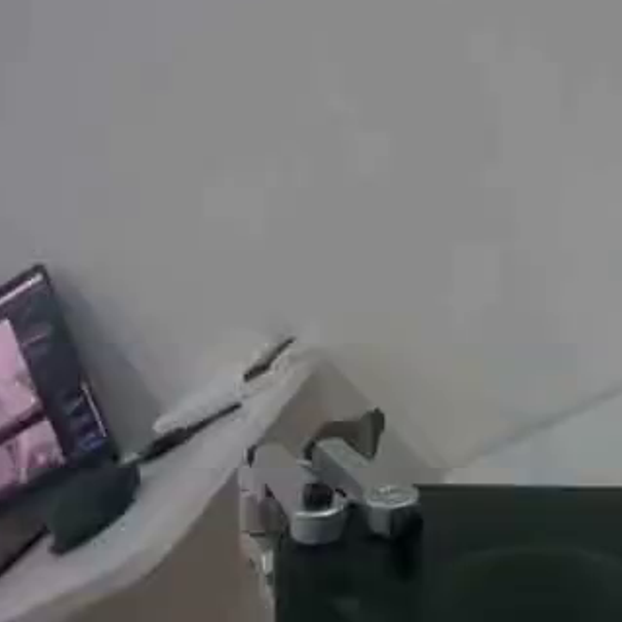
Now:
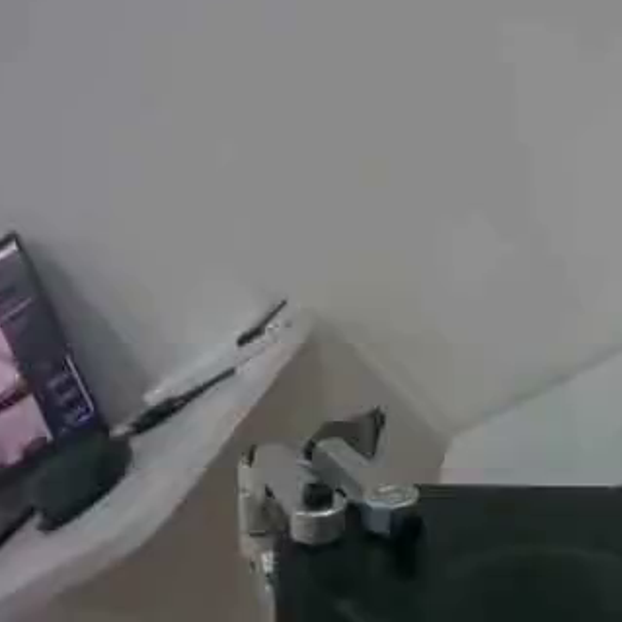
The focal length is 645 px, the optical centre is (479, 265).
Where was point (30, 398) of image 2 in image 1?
[45, 422]
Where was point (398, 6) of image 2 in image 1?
[409, 70]
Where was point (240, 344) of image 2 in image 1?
[247, 378]
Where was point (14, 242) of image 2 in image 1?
[40, 273]
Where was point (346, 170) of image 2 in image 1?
[354, 218]
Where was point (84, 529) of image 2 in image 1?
[95, 554]
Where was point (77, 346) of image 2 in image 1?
[92, 372]
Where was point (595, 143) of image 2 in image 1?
[589, 202]
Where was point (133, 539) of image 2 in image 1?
[140, 566]
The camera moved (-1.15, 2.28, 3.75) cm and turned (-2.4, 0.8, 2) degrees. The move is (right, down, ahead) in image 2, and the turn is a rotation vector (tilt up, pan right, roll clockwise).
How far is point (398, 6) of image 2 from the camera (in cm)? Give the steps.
Match in image 1: (409, 70)
Lens distortion: small
Corrected for the turn = (409, 70) rotated by (2.4, -0.8, -2) degrees = (392, 43)
Shift in y = 43 - 6 = 37 px
Pixels from centre = 43 - 265 = -222 px
Depth = (focal length * move down - pixels from centre * move ahead) / shift = (645 * 2.28 - (-222) * 3.75) / 37 = (1470.6 - (-832.5)) / 37 = 2303.1 / 37 = 62.2 cm
